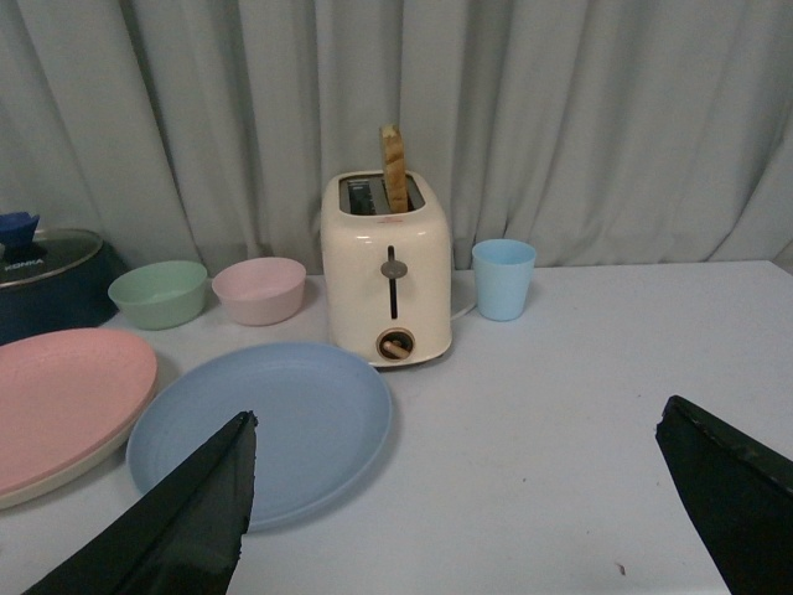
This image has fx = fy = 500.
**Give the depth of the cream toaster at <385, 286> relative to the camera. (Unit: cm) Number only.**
47.7

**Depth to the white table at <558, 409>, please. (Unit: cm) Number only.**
48.1

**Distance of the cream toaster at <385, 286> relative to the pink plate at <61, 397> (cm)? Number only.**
35.4

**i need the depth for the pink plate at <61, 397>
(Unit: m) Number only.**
0.502

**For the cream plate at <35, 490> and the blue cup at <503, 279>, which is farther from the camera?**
blue cup

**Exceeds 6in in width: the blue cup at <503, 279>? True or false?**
false

